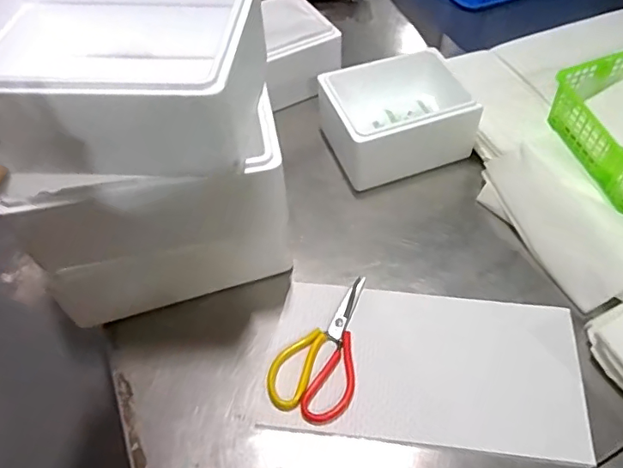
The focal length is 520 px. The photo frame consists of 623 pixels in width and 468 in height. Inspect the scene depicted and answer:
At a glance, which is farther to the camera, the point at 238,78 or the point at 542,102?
the point at 542,102

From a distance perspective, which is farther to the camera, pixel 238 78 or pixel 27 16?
pixel 27 16

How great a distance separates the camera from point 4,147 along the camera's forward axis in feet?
1.77

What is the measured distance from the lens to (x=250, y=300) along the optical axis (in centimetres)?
74.5

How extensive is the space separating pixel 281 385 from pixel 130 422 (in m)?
0.18

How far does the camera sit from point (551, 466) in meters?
0.59

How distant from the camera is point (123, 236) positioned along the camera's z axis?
26.33 inches

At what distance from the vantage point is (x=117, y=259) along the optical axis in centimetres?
67.6

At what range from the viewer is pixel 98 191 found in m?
0.57

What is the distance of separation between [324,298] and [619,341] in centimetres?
38.6

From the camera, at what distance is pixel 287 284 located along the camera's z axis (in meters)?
0.76

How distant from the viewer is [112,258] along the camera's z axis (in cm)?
67.3

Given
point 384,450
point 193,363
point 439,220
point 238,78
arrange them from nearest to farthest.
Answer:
point 238,78, point 384,450, point 193,363, point 439,220

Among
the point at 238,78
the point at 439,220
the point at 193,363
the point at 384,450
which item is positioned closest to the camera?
the point at 238,78

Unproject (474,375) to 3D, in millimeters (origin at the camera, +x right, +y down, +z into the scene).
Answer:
(213, 183, 673)

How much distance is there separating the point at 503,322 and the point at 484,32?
2.745 ft

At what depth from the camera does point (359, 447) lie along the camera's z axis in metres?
0.63

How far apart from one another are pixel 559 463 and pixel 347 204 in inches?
17.87

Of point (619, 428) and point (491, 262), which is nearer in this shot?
point (619, 428)

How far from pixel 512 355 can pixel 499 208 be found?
0.24m

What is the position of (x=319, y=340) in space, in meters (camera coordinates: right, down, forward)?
(0.013, 0.139, 0.698)

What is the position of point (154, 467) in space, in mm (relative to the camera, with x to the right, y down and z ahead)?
(-175, 262, 630)

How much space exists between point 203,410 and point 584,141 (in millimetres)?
680
